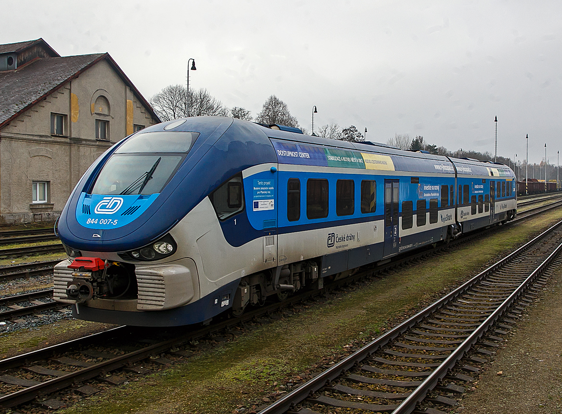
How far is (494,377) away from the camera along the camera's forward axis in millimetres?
6958

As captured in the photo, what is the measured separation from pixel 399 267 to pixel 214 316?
8.26 m

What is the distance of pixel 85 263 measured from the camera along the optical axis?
706 cm

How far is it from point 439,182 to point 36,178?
21.7 m

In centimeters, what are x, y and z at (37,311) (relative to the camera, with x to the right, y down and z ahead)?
(-451, 194, 949)

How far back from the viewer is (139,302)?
6827 mm

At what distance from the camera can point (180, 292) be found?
6.84 m

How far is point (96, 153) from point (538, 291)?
26.6 metres

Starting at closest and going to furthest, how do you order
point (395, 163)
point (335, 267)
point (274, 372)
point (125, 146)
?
point (274, 372), point (125, 146), point (335, 267), point (395, 163)

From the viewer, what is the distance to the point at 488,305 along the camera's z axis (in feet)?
35.4

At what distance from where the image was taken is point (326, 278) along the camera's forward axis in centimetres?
1236

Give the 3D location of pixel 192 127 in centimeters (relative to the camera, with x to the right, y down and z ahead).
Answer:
(-141, -126, 812)

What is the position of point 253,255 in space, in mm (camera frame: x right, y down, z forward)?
(-449, 777, 8304)

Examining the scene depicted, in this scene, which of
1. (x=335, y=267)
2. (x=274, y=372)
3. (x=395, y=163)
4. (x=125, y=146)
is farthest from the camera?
(x=395, y=163)

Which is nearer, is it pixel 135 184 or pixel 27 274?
pixel 135 184

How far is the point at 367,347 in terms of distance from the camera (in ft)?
24.6

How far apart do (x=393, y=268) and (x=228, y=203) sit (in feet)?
27.5

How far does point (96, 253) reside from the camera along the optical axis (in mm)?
6973

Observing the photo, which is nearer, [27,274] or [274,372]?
[274,372]

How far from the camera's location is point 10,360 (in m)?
6.49

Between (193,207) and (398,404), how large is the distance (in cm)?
358

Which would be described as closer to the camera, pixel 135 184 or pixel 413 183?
pixel 135 184

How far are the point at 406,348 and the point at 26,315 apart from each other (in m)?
6.64
